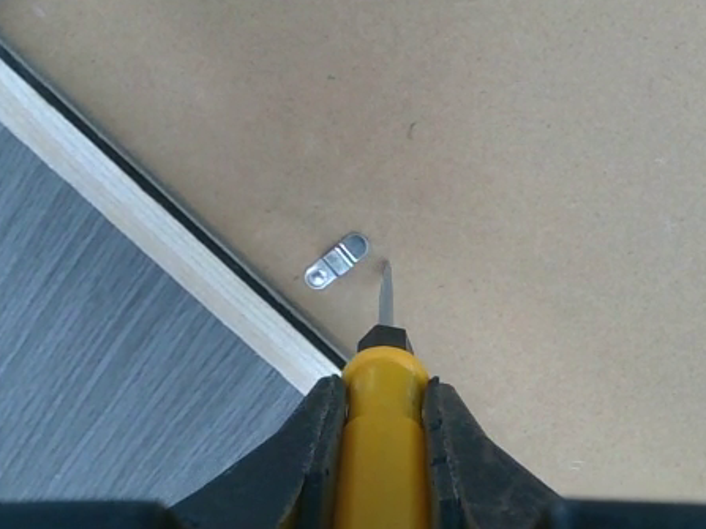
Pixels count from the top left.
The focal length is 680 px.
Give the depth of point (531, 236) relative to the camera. 201 mm.
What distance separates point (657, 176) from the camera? 192 mm.
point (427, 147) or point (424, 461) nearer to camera Point (424, 461).
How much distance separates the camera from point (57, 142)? 204 mm.
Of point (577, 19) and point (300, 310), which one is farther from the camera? Point (300, 310).
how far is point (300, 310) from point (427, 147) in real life 65 mm.
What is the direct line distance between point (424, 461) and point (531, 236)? 120 mm.
